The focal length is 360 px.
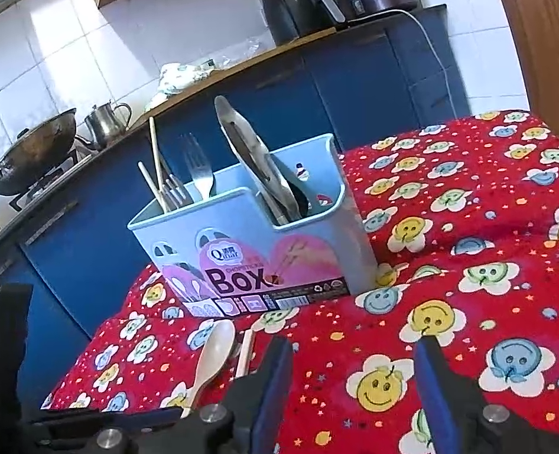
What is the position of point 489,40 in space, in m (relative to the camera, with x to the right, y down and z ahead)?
(0.793, -0.779, 1.135)

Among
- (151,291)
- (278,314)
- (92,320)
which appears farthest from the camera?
(92,320)

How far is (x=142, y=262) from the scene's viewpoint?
2.615 ft

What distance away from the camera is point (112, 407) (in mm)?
283

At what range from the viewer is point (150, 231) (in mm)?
299

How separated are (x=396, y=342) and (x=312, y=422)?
6.8 centimetres

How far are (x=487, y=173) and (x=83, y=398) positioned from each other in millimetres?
480

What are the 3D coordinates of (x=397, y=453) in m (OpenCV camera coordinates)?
(0.051, 0.105, 0.138)

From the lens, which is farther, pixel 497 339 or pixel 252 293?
pixel 252 293

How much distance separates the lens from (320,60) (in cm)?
97.2

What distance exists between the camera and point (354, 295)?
258 mm

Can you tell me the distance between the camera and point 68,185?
68.5 centimetres

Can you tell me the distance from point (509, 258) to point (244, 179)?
21.9 centimetres

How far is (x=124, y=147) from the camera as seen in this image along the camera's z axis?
0.742m

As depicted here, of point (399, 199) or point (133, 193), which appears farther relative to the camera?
point (133, 193)

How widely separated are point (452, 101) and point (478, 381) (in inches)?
57.52

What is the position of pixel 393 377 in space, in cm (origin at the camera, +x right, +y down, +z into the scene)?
(6.0, 8.2, 17.7)

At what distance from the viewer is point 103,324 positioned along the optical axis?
0.438m

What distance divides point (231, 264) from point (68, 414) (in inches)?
6.68

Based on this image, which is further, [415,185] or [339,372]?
[415,185]

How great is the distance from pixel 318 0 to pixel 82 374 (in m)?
1.257

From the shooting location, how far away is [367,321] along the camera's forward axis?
0.228 meters

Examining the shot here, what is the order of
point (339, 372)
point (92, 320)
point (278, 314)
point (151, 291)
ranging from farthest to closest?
point (92, 320) → point (151, 291) → point (278, 314) → point (339, 372)
